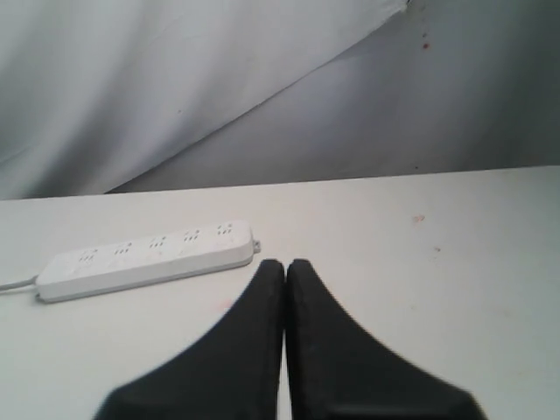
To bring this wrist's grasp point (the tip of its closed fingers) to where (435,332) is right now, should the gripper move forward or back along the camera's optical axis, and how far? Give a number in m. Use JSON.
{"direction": "forward", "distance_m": 0.271}

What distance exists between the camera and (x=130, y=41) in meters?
0.946

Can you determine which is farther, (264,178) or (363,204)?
(264,178)

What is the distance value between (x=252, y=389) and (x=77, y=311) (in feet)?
1.647

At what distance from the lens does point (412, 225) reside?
0.554 metres

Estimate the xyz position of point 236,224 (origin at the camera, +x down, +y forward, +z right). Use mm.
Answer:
(42, 556, -55)

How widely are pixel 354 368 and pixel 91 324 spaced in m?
0.474

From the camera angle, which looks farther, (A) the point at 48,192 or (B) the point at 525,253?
(A) the point at 48,192

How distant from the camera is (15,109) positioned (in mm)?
1057

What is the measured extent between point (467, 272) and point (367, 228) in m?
0.137

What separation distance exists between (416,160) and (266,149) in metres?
0.348

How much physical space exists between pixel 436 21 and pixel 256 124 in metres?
0.428

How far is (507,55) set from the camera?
86.8 cm

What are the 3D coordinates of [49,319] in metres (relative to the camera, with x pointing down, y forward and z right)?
(0.143, 0.486, -0.256)

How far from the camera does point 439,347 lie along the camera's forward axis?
0.375 metres

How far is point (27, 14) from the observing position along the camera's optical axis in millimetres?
928

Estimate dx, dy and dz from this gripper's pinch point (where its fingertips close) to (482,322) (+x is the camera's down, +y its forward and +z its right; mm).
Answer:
(84, 274, 182)

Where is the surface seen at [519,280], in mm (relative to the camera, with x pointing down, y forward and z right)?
(89, 437, 241)

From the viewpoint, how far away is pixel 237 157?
1.042 meters

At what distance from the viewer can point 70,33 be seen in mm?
945

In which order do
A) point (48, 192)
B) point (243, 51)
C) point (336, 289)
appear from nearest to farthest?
point (336, 289) → point (243, 51) → point (48, 192)

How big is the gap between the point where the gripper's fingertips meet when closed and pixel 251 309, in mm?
34

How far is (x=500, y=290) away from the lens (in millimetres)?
427

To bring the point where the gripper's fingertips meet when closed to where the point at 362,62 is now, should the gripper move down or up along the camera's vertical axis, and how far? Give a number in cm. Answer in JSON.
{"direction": "up", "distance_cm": 30.6}

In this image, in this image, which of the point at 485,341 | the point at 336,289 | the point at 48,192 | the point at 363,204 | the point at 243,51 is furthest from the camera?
the point at 48,192

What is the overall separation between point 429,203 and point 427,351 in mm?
268

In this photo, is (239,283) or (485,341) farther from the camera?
(239,283)
